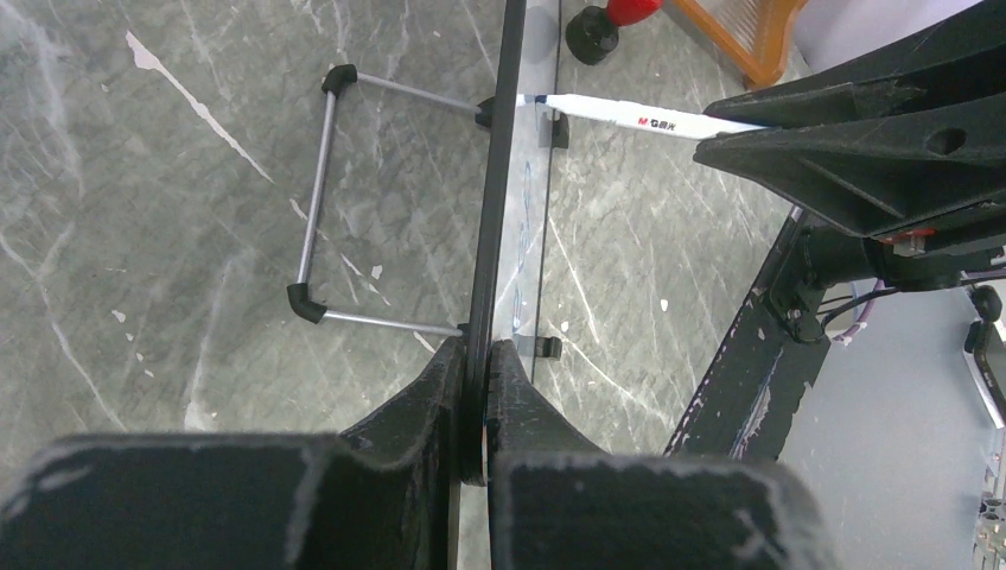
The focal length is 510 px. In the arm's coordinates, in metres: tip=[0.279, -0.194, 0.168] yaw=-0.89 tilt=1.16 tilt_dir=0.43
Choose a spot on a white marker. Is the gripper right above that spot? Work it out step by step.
White marker: pixel (664, 121)
Where the gripper would land: (348, 370)
Error right in the picture ≈ 0.076 m
Error up in the picture ≈ 0.092 m
Picture right, in the arm's axes = (cos(yaw), sin(yaw)) = (cos(-0.89), sin(-0.89)) = (0.629, -0.777)
Picture up, in the arm's axes = (-sin(yaw), cos(yaw)) = (0.777, 0.629)
Move = error right × picture right + error up × picture up = 0.076 × (0.629, -0.777) + 0.092 × (0.777, 0.629) = (0.119, -0.001) m
New position = tip + move = (0.279, -0.194) + (0.119, -0.001) = (0.398, -0.195) m
Length of the move = √(0.119² + (-0.001)²) = 0.119 m
Lined up (within 0.02 m)? 0.119 ≥ 0.02, so no
